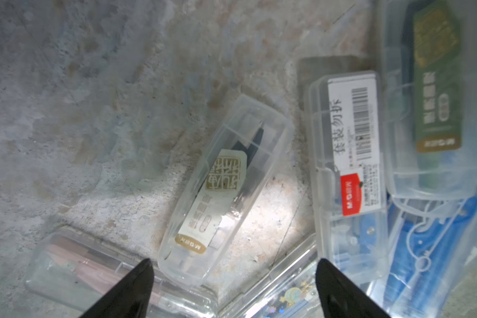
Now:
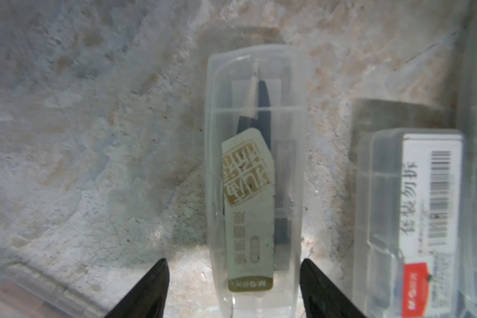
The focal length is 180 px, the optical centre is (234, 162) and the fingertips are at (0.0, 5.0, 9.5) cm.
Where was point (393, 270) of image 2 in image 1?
[333, 181]
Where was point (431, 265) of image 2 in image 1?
[361, 174]
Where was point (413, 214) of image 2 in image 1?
[342, 138]
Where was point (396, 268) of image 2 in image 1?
[334, 179]
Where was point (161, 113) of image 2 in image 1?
[150, 95]
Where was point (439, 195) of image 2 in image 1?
[361, 122]
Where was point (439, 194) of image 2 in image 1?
[361, 121]
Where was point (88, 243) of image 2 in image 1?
[113, 203]
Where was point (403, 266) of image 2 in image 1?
[339, 177]
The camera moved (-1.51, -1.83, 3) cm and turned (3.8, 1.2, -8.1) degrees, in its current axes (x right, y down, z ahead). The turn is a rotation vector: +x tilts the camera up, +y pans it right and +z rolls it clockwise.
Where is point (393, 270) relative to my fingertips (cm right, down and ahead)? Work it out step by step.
In image 1: (333, 181)
Lens distortion: small
With the camera's turn undone = (333, 181) rotated by (-3.8, -1.2, 8.1) degrees = (325, 206)
Disparity in x = 325 - 393 = -68 px
Pixels from centre = 325 - 234 = 91 px
Depth = (focal length · move right - pixels from centre · move ahead) / disparity = (180 · (-1.51) - 91 · 3) / (-68) = (-271.8 - 273) / (-68) = -544.8 / (-68) = 8.0 cm
Right of the camera ≈ 7.1 cm
Down from the camera ≈ 4.5 cm
From the fingertips = (right, down, depth) - fingertips = (7.1, 4.5, 8.0) - (0.0, 5.0, 9.5) = (7.1, -0.5, -1.5) cm
Between the fingers? no
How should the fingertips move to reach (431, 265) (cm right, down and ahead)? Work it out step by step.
In image 1: (361, 174)
Lens distortion: small
With the camera's turn undone = (361, 174) rotated by (-3.8, -1.2, 8.1) degrees = (353, 203)
Disparity in x = 353 - 431 = -78 px
Pixels from centre = 353 - 234 = 119 px
Depth = (focal length · move right - pixels from centre · move ahead) / disparity = (180 · (-1.51) - 119 · 3) / (-78) = (-271.8 - 357) / (-78) = -628.8 / (-78) = 8.1 cm
Right of the camera ≈ 8.9 cm
Down from the camera ≈ 4.3 cm
From the fingertips = (right, down, depth) - fingertips = (8.9, 4.3, 8.1) - (0.0, 5.0, 9.5) = (8.9, -0.7, -1.4) cm
Between the fingers? no
